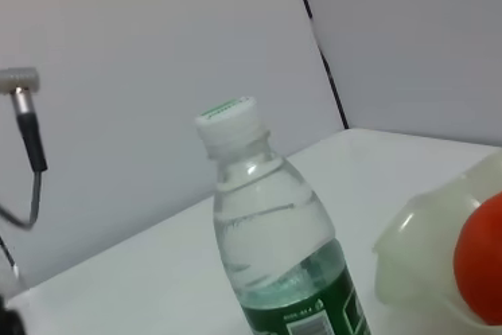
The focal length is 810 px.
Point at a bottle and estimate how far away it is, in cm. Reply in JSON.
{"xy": [281, 253], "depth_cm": 39.2}
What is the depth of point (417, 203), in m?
0.524
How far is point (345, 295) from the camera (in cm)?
40.9
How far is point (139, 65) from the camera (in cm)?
85.0
